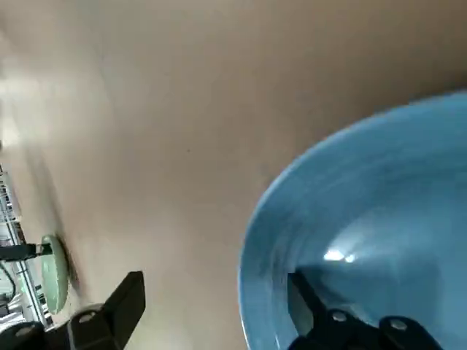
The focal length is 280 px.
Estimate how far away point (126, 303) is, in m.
0.119
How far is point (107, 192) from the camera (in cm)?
33.1
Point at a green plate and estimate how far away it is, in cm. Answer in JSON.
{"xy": [54, 264], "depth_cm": 63.8}
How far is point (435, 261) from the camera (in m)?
0.097
